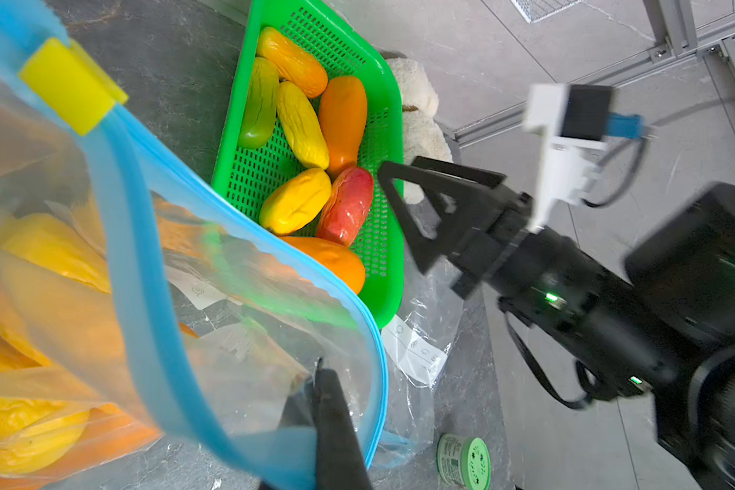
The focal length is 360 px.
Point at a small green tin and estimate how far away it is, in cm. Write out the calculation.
Location: (464, 465)
Opposite edges: (435, 461), (491, 468)
Span in the image = √((491 − 435)² + (468 − 461)²) = 56 px
Physical span ≈ 8.4 cm
Depth = focal length × physical span / span in the image = 360 × 8.4 / 56 = 54.0 cm
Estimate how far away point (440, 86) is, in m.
0.75
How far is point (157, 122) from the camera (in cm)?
39.0
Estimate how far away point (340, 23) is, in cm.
49.2
